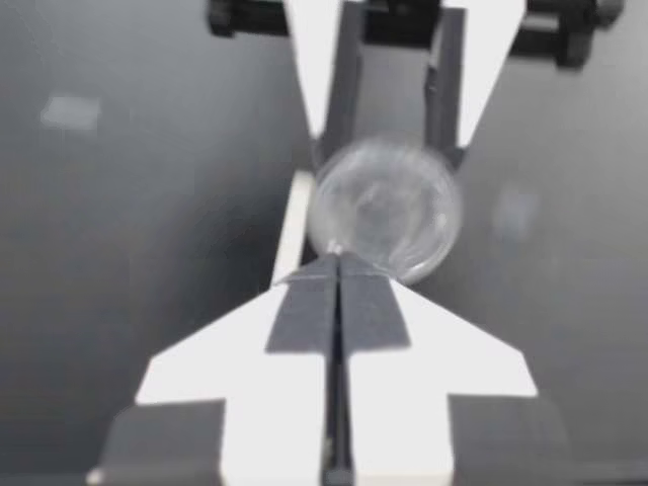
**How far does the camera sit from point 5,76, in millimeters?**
311

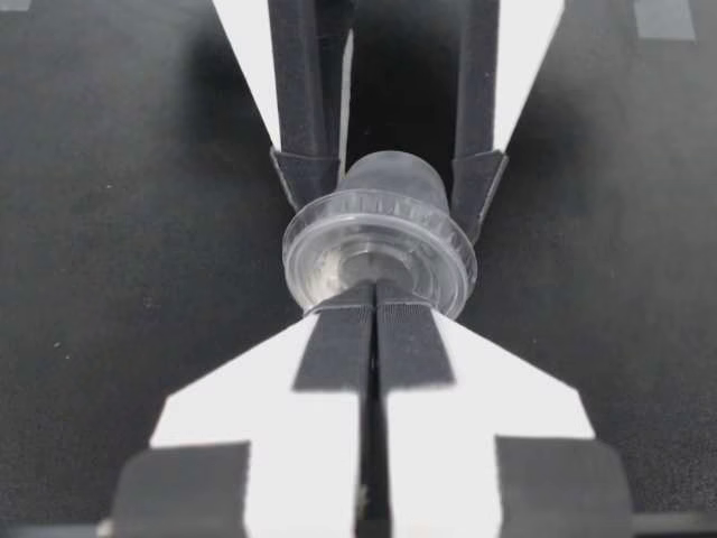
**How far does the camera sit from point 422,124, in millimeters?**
211

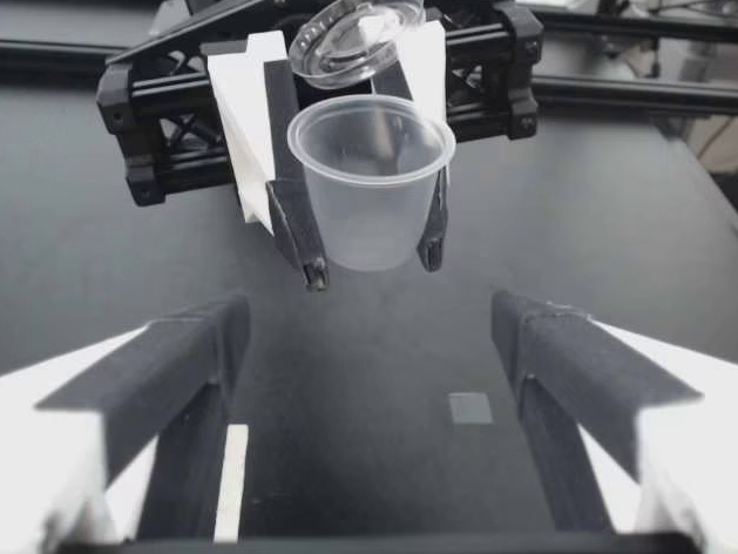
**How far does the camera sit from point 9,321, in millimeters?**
364

